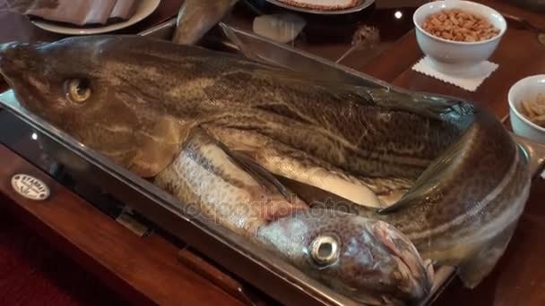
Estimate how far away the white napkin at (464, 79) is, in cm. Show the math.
Opposite edges: (412, 66), (495, 71)
Real size: about 14.7 cm
Apparent size = sqrt((495 - 412)^2 + (71 - 66)^2) = 83 px
Focal length: about 600 px
Distance from the camera = focal length * real size / apparent size = 600 * 14.7 / 83 = 106.3 cm
